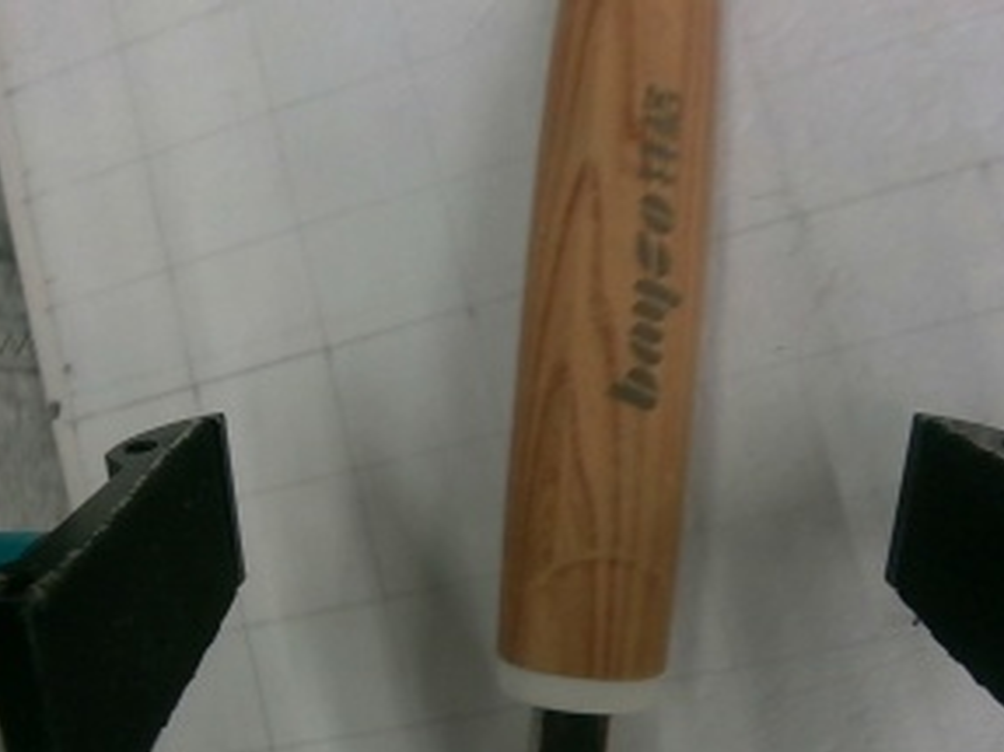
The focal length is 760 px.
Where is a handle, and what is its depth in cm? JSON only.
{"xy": [610, 351], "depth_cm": 9.2}
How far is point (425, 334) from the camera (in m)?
0.116
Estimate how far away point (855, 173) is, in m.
0.104
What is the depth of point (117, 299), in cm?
12.6
